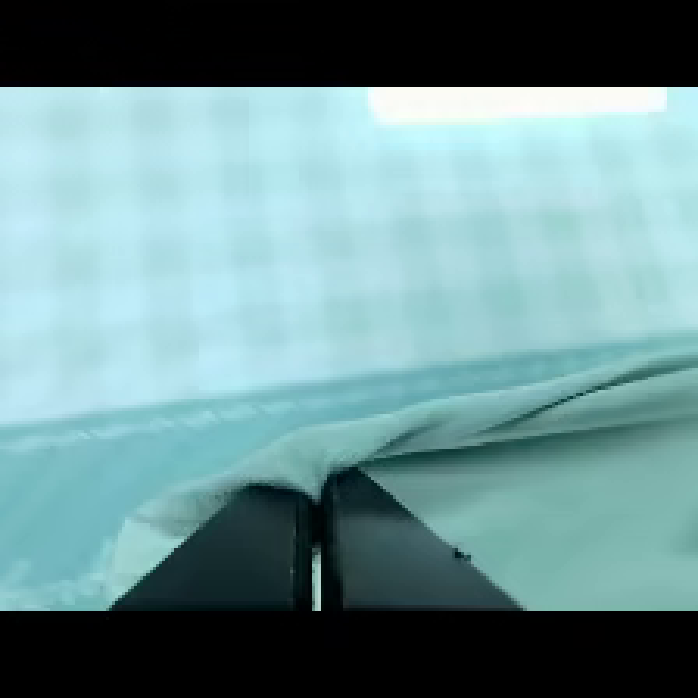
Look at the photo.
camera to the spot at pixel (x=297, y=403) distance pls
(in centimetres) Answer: around 64.5cm
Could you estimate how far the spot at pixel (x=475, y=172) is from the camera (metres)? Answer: around 0.746m
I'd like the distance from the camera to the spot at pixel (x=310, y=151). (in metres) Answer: around 0.729m
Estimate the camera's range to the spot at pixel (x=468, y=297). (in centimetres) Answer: around 70.0cm
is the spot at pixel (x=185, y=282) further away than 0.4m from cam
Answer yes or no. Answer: yes
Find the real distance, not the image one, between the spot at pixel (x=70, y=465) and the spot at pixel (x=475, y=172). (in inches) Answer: around 18.5in
